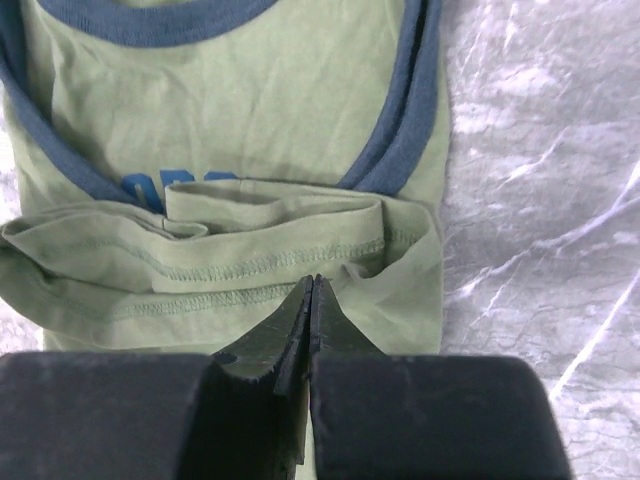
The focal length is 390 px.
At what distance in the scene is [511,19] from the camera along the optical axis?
0.149 m

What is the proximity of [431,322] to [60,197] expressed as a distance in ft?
0.678

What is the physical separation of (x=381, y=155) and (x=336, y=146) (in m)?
0.023

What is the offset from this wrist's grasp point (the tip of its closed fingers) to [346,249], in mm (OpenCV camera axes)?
(13, -14, 17)

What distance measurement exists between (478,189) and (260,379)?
15.1cm

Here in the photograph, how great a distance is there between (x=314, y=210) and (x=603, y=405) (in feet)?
0.531

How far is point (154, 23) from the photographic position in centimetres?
17.5

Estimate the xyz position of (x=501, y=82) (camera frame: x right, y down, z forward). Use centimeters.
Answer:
(7.0, -6.2, 15.6)

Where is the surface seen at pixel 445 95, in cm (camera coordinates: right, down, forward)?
(4.8, -5.8, 16.0)

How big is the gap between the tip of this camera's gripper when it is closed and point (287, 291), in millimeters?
28

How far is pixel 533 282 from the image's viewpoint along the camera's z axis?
0.174 m

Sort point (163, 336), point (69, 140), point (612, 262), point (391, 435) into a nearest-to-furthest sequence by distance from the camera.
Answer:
point (391, 435), point (612, 262), point (163, 336), point (69, 140)

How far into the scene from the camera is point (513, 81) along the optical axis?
0.155 metres

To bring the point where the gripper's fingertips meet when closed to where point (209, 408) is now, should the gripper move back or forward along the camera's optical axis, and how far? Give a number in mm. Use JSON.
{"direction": "back", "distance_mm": 114}

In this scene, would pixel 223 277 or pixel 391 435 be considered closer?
pixel 391 435

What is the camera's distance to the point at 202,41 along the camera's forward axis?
18.3cm

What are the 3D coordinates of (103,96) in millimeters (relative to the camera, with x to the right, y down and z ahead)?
(-117, -73, 202)

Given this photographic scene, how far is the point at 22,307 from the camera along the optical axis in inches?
8.51

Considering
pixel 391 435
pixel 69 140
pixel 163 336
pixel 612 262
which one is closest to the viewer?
pixel 391 435

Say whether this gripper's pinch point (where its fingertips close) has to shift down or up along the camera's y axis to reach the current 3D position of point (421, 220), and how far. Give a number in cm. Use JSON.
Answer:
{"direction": "up", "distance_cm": 2.6}

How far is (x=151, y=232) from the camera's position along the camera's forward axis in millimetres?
174

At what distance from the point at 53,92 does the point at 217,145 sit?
0.316ft

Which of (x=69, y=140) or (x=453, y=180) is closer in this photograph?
(x=453, y=180)

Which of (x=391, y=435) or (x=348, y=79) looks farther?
(x=348, y=79)

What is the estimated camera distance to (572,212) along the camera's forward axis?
0.532 feet

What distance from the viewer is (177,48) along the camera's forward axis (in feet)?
0.604

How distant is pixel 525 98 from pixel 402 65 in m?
0.053
